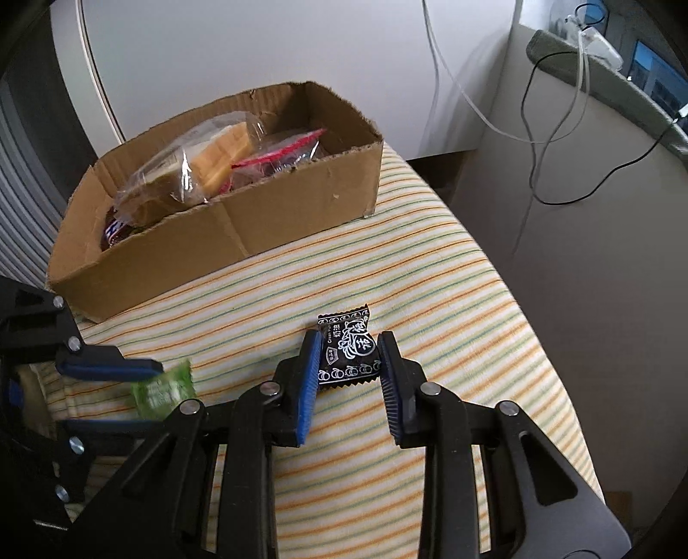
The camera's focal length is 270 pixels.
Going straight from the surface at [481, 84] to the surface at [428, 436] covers 21 inches.
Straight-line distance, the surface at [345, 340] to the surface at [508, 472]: 3 inches.
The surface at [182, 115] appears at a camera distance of 8 inches.
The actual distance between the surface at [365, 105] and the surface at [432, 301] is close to 12 inches.
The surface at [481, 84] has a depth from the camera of 14 inches.
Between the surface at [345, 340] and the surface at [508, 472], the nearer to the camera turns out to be the surface at [508, 472].
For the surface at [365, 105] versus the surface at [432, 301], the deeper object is the surface at [365, 105].
